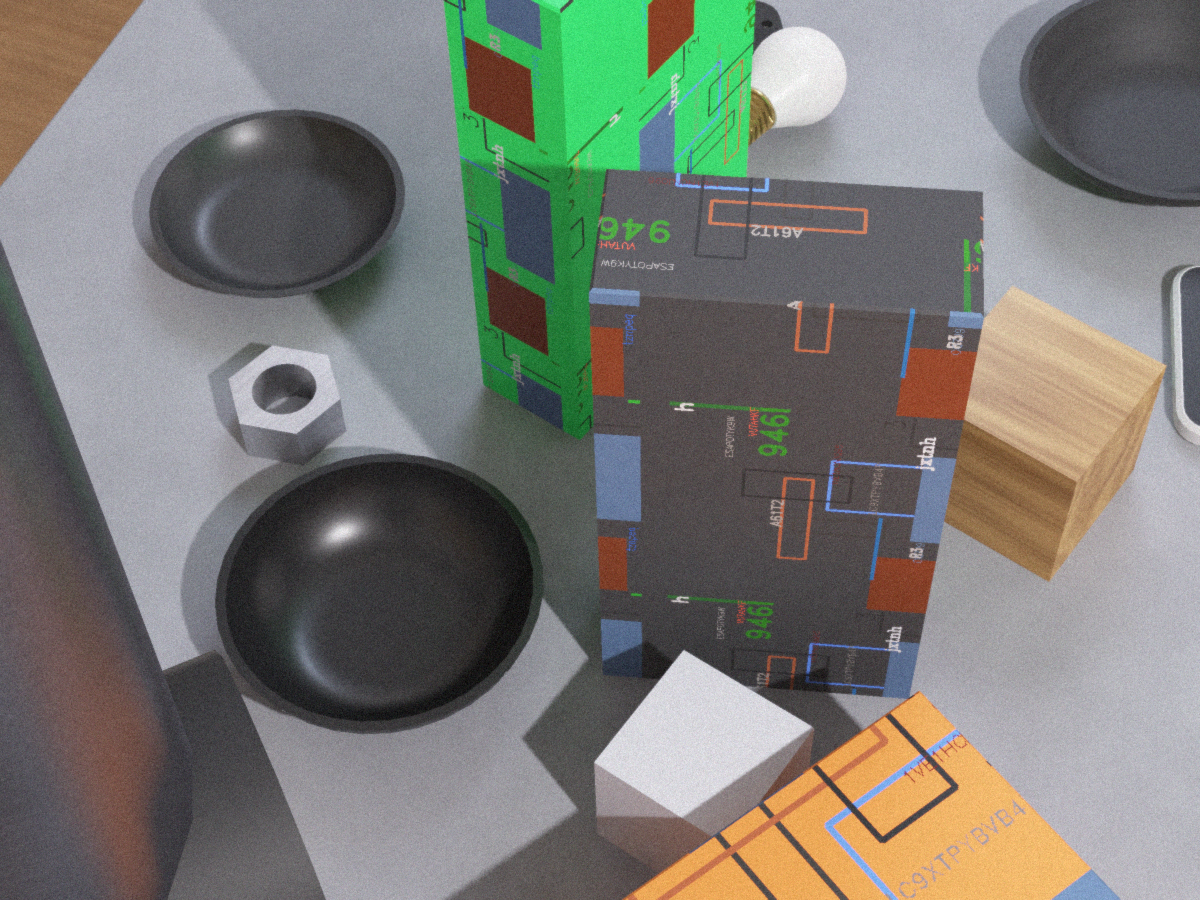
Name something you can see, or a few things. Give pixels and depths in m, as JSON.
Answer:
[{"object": "bowl", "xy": [379, 593], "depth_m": 0.634}, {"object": "block", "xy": [1046, 431], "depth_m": 0.605}]

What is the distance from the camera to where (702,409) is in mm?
512

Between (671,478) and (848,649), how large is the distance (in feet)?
0.30

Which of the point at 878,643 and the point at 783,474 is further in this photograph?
the point at 878,643

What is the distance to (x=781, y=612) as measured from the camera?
22.92 inches

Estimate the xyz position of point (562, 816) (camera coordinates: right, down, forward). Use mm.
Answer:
(-11, 103, 594)

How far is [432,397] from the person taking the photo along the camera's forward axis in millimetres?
683

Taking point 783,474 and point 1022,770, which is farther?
point 1022,770

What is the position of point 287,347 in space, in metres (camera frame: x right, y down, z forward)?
(-0.103, -0.034, 0.697)

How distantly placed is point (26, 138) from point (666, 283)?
1388mm

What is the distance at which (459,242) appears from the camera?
72.3 cm

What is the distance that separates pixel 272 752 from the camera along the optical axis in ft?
1.99

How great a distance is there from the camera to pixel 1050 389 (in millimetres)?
614

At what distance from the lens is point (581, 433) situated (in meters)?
0.67

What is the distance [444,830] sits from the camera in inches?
23.30

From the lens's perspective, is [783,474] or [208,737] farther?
[783,474]

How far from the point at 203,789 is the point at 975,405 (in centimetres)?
31.0

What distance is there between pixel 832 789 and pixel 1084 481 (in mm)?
133
